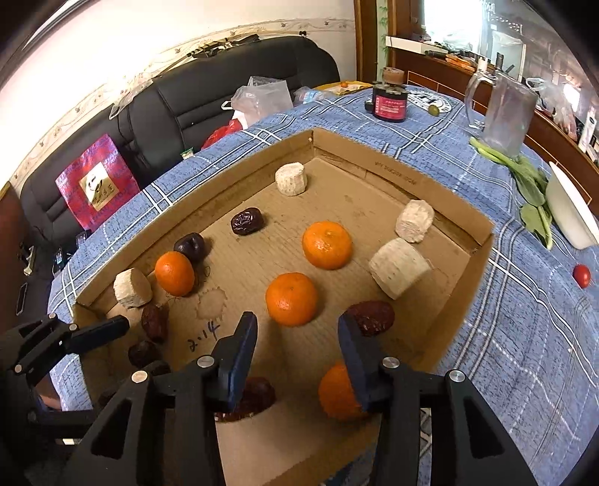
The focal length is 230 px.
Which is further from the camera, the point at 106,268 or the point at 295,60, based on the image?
the point at 295,60

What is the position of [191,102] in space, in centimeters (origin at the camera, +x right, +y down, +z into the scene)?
(-44.1, -66.1, 73.6)

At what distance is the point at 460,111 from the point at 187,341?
598 millimetres

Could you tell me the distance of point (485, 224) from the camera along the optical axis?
0.429ft

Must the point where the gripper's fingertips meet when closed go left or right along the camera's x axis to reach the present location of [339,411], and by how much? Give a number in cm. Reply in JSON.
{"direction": "right", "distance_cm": 2.1}

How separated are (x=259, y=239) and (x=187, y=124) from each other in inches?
36.00

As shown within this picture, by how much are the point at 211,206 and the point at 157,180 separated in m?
0.131

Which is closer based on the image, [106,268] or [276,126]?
[106,268]

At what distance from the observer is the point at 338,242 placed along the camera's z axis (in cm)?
14.6

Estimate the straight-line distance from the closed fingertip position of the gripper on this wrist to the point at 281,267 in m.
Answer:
0.050

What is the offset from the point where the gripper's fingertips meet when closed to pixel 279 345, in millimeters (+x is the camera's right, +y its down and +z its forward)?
(-11, 18, 7)

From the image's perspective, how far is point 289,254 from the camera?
0.570 ft

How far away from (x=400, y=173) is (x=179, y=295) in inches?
8.02

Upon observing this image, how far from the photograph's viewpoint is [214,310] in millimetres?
153

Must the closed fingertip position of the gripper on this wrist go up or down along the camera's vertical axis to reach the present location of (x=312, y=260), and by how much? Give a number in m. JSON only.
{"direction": "up", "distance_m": 0.035}

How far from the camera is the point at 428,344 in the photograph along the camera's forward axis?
0.117m

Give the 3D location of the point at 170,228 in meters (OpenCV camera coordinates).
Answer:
(-0.109, -0.026, 0.178)

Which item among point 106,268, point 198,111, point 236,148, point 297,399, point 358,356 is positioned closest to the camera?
point 358,356

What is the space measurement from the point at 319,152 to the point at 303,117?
110mm

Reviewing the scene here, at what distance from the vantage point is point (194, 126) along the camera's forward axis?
2.602 ft

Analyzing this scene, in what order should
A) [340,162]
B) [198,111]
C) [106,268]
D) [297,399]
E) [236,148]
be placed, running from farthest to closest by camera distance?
1. [198,111]
2. [236,148]
3. [340,162]
4. [106,268]
5. [297,399]

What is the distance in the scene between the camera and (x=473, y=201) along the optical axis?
0.583 feet

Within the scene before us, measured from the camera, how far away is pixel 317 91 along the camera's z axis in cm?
76.5

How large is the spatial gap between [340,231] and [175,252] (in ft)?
0.388

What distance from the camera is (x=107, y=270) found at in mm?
149

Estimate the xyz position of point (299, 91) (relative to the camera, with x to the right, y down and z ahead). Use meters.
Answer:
(0.016, -0.717, 0.802)
